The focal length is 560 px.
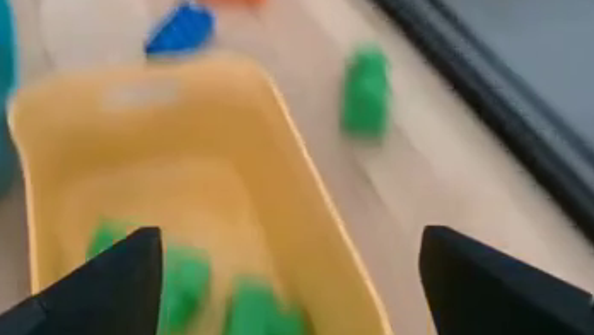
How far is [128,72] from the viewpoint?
29.5 centimetres

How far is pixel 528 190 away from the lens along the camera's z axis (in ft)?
1.288

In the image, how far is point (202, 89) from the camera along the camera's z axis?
0.314m

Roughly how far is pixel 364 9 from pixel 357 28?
31 millimetres

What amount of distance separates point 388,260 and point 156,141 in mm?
157

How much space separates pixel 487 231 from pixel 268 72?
0.194 meters

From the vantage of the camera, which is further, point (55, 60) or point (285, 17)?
point (285, 17)

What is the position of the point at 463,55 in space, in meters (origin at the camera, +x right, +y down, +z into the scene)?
(0.134, -0.092, 0.461)

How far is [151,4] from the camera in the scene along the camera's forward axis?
46.2 centimetres

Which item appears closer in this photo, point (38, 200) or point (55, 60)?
point (38, 200)

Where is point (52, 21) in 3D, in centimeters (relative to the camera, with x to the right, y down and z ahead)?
(-19.9, -11.9, 42.5)

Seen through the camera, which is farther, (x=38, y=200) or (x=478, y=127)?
(x=478, y=127)

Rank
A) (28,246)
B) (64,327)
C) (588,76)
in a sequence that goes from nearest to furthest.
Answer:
(64,327)
(28,246)
(588,76)

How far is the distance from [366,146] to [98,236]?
0.199 meters

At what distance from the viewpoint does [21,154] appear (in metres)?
0.263

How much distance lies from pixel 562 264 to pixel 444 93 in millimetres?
156

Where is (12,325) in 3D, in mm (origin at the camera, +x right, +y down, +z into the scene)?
(-34, 19, 62)

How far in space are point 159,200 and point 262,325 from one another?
11.0cm

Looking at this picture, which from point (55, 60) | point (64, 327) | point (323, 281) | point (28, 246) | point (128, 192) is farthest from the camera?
point (55, 60)

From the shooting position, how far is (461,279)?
0.092 metres

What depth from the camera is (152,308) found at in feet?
0.304

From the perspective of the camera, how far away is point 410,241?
13.62 inches

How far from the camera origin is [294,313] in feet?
0.891
